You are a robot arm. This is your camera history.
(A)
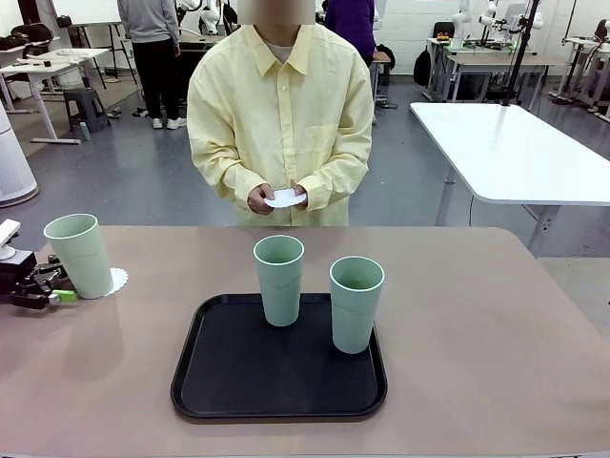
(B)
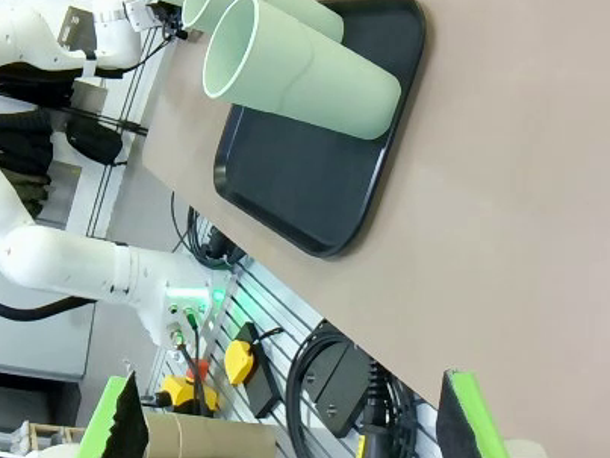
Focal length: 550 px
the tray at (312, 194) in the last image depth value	558mm
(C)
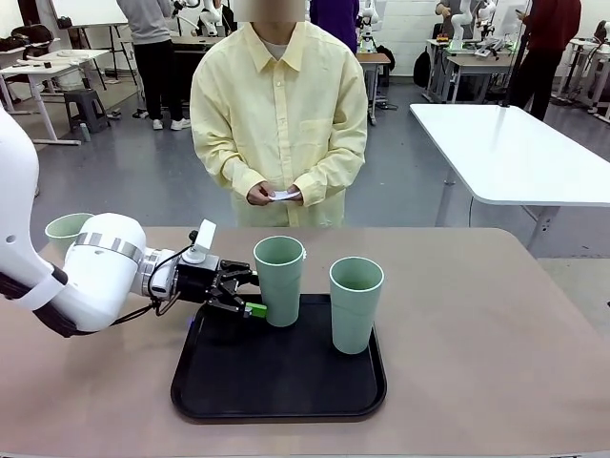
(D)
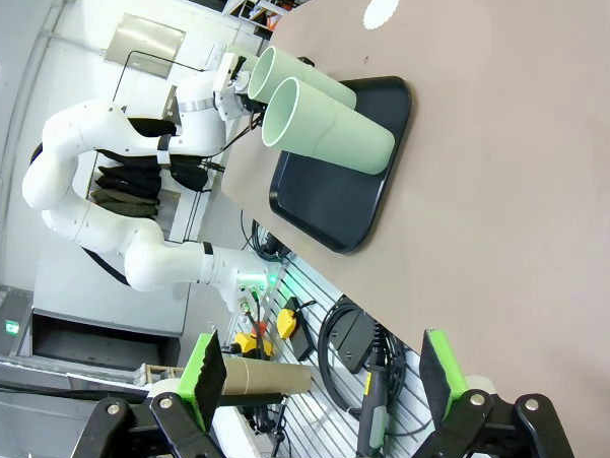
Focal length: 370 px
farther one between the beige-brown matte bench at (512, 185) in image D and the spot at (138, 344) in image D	the spot at (138, 344) in image D
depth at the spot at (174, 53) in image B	1062mm
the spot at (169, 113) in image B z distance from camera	999mm
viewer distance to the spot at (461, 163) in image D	372mm
